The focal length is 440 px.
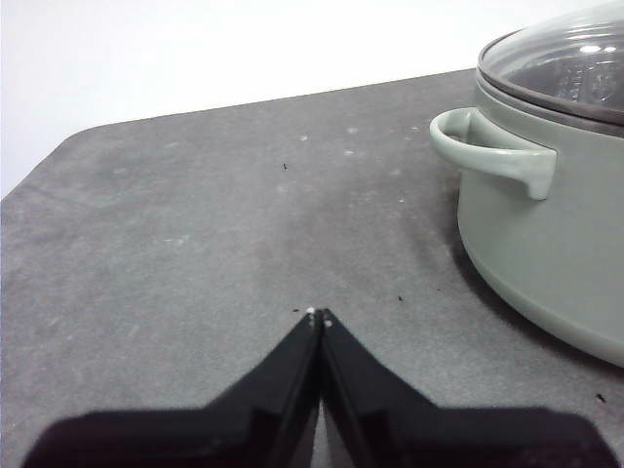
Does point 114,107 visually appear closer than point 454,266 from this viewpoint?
No

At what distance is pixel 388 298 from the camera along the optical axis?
31.2 centimetres

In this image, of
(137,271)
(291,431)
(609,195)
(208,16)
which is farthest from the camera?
(208,16)

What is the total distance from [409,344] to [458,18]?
0.619 metres

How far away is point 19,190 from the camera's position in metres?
0.556

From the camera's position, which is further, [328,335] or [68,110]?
[68,110]

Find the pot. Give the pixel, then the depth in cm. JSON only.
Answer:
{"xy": [546, 214], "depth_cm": 21.3}

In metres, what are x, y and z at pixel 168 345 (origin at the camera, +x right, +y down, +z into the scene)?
(-0.102, 0.075, 0.301)

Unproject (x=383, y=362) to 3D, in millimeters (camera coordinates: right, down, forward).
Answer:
(39, 77, 266)

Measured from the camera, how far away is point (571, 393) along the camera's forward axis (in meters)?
0.234

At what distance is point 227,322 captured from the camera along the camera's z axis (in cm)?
31.2

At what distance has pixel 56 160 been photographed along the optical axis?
2.089 feet

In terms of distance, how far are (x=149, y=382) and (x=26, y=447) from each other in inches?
2.81

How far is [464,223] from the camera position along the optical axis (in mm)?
294

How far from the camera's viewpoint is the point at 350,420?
3.14 inches

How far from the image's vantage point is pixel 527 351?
26.0 centimetres

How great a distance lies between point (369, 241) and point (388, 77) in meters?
0.463

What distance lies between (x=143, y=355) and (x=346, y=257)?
6.44 inches
